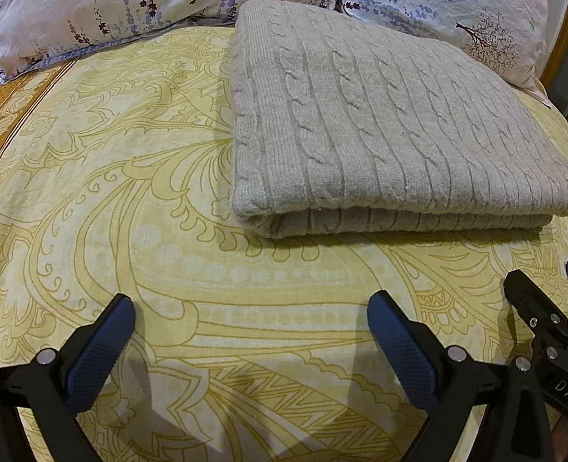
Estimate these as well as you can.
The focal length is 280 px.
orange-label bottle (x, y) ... not found
